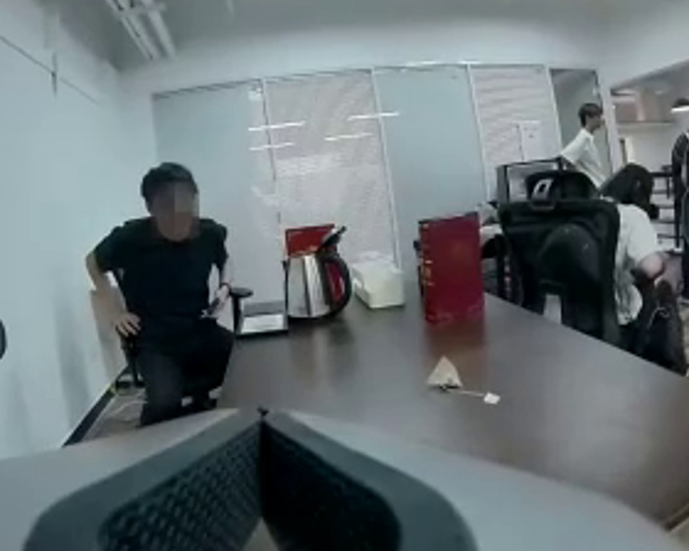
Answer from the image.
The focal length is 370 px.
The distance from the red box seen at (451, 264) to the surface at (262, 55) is 3.18 m.
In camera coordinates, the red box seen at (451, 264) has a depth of 1.02 m.
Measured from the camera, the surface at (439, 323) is 1.01 m away.
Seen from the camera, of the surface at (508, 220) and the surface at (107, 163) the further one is the surface at (107, 163).
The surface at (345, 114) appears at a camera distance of 3.44 m.
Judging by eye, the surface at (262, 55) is 3.15 m from the camera.
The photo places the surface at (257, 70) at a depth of 3.17 m.
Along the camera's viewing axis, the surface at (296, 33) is 3.19 m out.
